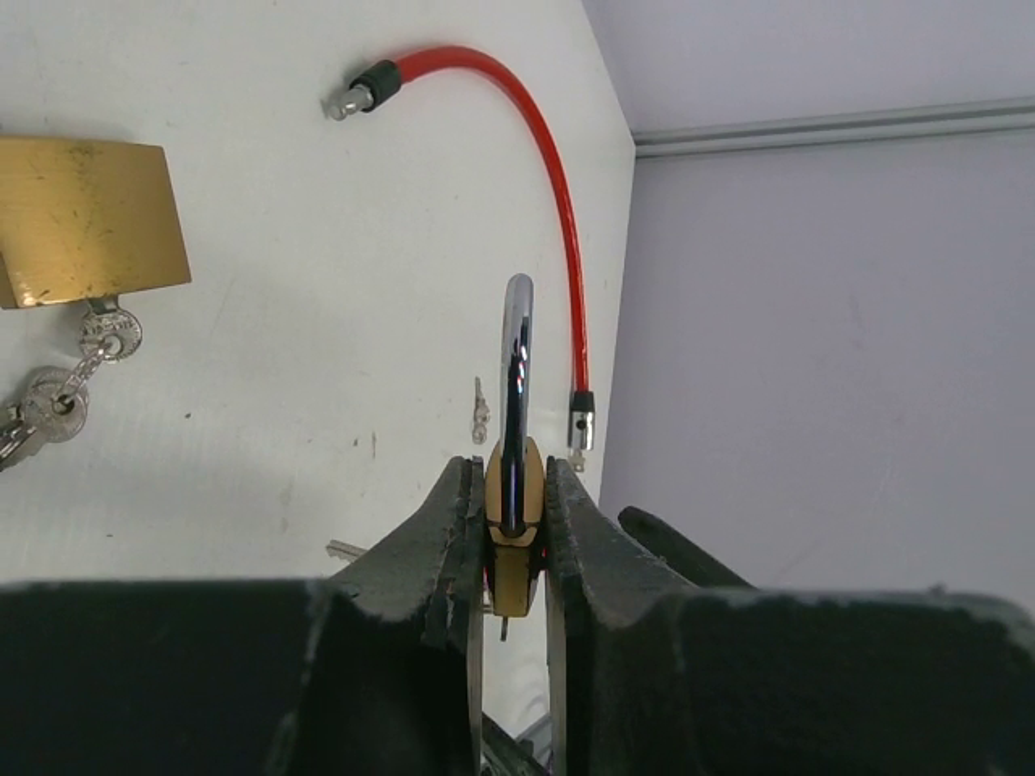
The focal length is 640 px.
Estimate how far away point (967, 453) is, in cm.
68.4
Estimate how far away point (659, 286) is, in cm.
84.7
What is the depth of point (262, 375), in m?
0.268
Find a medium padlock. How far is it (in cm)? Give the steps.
Pixel: (88, 206)
Opposite edges: (95, 141), (95, 298)
Span in pixels = 298 - 141 = 157 px
Physical span ≈ 4.5 cm
Distance = focal length × physical span / span in pixels = 640 × 4.5 / 157 = 18.3 cm
